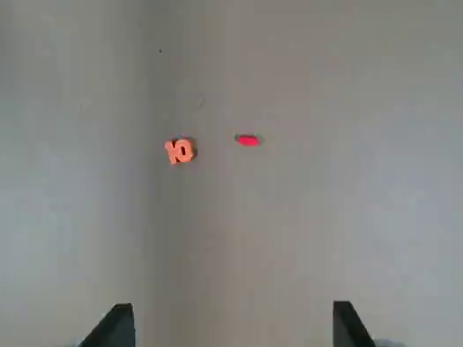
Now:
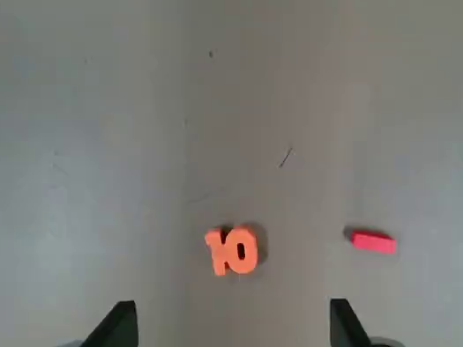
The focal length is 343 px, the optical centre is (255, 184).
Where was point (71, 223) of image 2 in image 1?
[92, 144]
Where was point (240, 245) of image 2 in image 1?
[182, 147]
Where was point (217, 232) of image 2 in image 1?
[170, 142]
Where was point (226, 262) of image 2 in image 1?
[176, 157]
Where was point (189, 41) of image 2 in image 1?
[148, 45]
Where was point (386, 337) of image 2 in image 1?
[261, 190]
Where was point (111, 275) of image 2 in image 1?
[115, 171]
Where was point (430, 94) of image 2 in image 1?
[268, 65]
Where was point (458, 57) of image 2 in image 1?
[278, 47]
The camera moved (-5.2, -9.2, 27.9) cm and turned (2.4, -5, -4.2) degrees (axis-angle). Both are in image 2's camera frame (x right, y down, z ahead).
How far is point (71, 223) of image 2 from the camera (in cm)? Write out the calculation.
Match in image 1: (92, 144)
Lens distortion: small
Corrected for the turn = (92, 144) rotated by (-2.4, 5, 4.2) degrees = (131, 149)
Shift in y = 149 - 223 = -74 px
Pixels from centre = 149 - 184 = -35 px
Depth = (focal length * move down - pixels from centre * move ahead) / shift = (343 * (-9.2) - (-35) * 27.9) / (-74) = (-3155.6 - (-976.5)) / (-74) = -2179.1 / (-74) = 29.4 cm
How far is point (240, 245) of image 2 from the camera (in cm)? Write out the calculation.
Match in image 1: (182, 147)
Lens distortion: small
Corrected for the turn = (182, 147) rotated by (-2.4, 5, 4.2) degrees = (215, 158)
Shift in y = 158 - 245 = -87 px
Pixels from centre = 158 - 184 = -26 px
Depth = (focal length * move down - pixels from centre * move ahead) / shift = (343 * (-9.2) - (-26) * 27.9) / (-87) = (-3155.6 - (-725.4)) / (-87) = -2430.2 / (-87) = 27.9 cm
